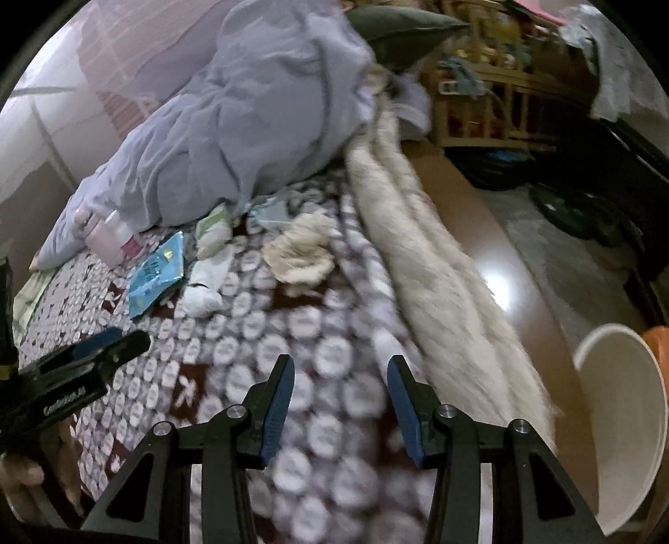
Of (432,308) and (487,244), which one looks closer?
(432,308)

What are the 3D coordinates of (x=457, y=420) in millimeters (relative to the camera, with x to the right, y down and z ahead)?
(39, 40, 70)

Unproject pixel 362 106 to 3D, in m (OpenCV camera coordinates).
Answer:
(0.026, -0.195, 0.212)

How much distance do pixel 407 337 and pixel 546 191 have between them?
3.843 ft

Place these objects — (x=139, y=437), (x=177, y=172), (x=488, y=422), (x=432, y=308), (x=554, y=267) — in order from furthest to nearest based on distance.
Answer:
(x=554, y=267), (x=177, y=172), (x=139, y=437), (x=432, y=308), (x=488, y=422)

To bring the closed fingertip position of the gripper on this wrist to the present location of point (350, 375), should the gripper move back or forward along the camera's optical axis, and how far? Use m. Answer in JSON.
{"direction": "forward", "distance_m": 0.031}

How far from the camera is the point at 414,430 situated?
73mm

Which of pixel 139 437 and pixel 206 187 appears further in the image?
pixel 206 187

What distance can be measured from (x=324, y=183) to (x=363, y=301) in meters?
0.174

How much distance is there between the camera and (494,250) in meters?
0.190

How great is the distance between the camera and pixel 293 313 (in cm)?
20.3

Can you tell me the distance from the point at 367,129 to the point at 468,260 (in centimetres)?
17.5

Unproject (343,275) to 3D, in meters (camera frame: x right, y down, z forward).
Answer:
(0.005, -0.018, 0.215)

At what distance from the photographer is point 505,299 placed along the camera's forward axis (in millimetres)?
163

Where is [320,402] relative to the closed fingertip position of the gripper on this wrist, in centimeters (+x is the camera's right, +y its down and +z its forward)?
(-1.2, 3.2, 2.7)

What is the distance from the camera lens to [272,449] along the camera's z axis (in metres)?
0.072

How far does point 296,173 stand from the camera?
0.279 m

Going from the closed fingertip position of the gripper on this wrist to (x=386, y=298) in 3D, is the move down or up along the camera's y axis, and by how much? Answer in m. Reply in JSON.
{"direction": "up", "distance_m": 0.036}

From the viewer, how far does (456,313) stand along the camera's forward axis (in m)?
0.135

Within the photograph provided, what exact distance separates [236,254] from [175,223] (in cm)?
18.7

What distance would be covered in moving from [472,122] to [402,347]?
3.213 ft

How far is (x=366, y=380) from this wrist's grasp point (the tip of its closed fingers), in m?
0.034

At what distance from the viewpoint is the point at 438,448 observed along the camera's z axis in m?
0.064

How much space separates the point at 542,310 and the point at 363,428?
0.514 feet

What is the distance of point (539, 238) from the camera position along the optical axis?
0.704 meters

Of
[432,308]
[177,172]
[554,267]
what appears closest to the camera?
[432,308]

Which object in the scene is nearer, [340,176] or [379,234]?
[379,234]
